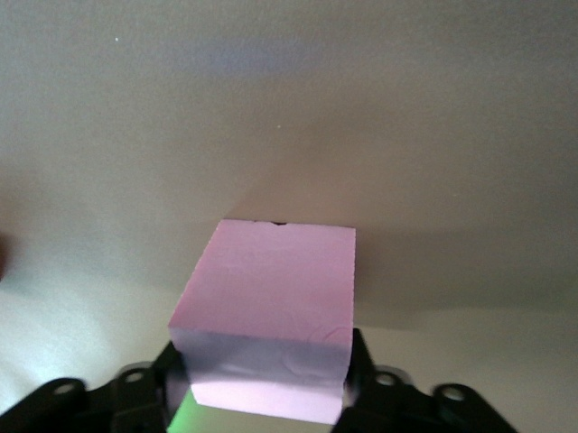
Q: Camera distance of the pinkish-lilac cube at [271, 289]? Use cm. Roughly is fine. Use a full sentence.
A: The distance between the lens and the pinkish-lilac cube at [271, 289] is 13 cm.
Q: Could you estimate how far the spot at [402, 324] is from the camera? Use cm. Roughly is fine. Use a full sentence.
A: The spot at [402, 324] sits 19 cm from the camera.
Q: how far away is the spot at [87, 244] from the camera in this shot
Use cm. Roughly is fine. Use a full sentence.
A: The camera is separated from the spot at [87, 244] by 19 cm.
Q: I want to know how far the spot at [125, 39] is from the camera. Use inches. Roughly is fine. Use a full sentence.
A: The spot at [125, 39] appears at a camera distance of 5 in.
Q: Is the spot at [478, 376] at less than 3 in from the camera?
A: Nope.
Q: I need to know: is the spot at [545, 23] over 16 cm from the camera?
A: Nope.
